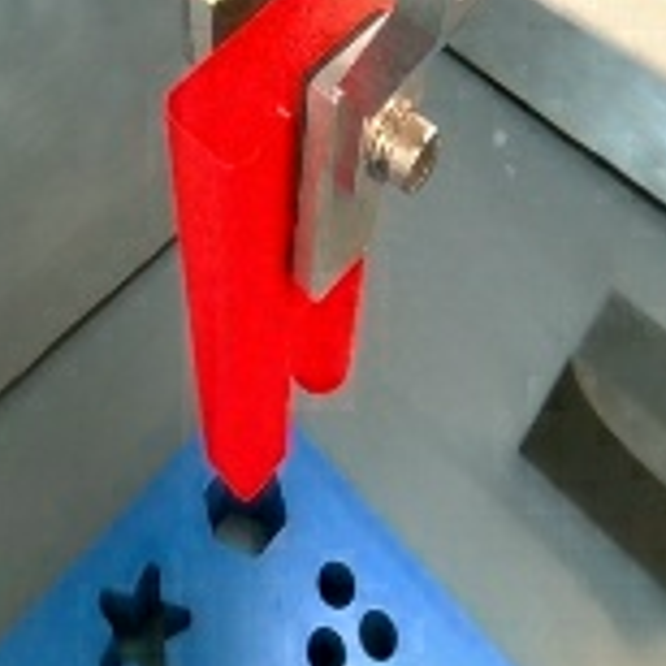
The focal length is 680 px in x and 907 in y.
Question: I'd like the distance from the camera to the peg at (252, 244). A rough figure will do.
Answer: 13 centimetres

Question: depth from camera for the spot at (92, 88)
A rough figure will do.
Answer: 43 centimetres

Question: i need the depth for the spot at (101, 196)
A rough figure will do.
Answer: 44 centimetres

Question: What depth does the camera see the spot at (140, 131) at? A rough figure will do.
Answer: 46 centimetres

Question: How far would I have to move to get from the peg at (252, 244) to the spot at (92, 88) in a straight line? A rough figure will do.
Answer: 35 centimetres

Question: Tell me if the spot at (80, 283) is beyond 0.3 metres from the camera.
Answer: Yep

